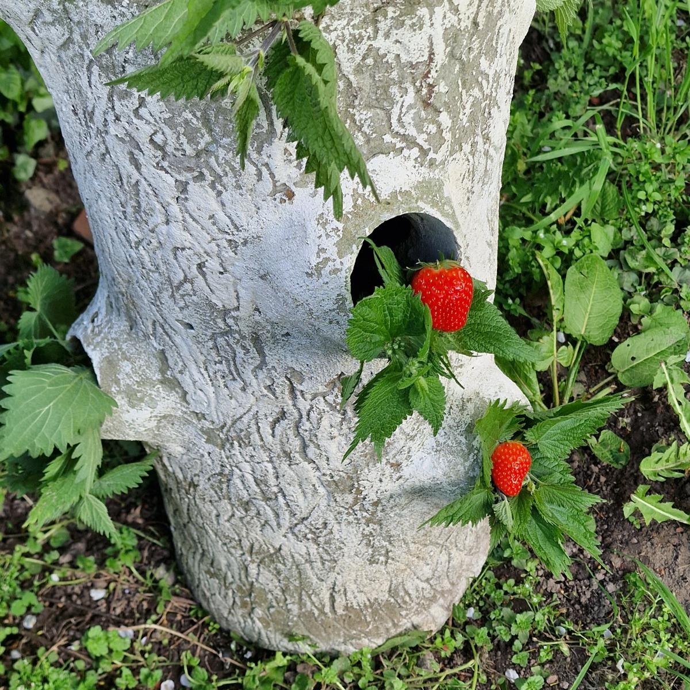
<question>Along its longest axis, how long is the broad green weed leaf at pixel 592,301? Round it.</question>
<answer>about 3 inches</answer>
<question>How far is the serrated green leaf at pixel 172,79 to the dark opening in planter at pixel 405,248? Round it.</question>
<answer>about 9 inches</answer>
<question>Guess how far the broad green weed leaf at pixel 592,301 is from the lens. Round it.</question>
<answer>about 33 inches</answer>
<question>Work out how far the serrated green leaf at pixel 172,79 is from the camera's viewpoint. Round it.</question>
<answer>about 20 inches</answer>
